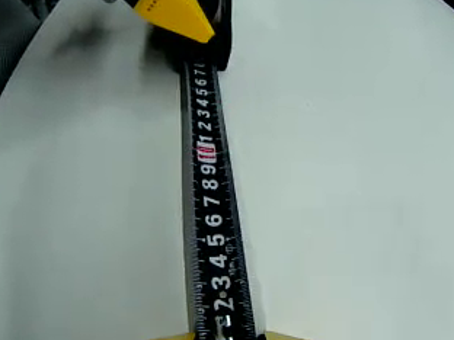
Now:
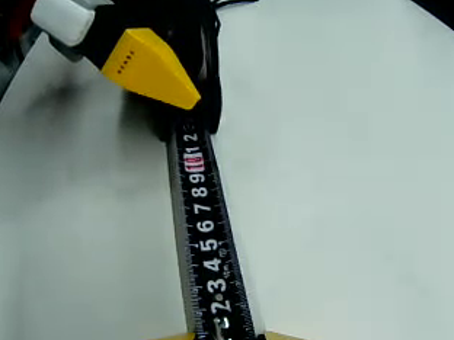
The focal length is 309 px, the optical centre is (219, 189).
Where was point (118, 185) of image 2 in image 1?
[137, 108]
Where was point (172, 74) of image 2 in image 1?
[193, 13]
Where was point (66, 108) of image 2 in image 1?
[92, 49]
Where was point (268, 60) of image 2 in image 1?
[278, 19]
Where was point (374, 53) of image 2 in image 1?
[378, 22]
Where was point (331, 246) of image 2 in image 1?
[322, 168]
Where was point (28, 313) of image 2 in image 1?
[44, 214]
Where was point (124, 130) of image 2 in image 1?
[145, 66]
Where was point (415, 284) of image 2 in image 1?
[399, 211]
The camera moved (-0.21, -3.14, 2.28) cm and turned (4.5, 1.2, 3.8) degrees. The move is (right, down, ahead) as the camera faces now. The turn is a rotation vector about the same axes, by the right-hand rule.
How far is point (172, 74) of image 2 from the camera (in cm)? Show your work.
Same point in image 1: (193, 13)
Lens distortion: too large to triangulate
Depth by eye ≈ 13.9 cm
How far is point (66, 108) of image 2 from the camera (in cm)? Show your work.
Same point in image 1: (92, 49)
Lens distortion: too large to triangulate
Depth by eye ≈ 21.8 cm
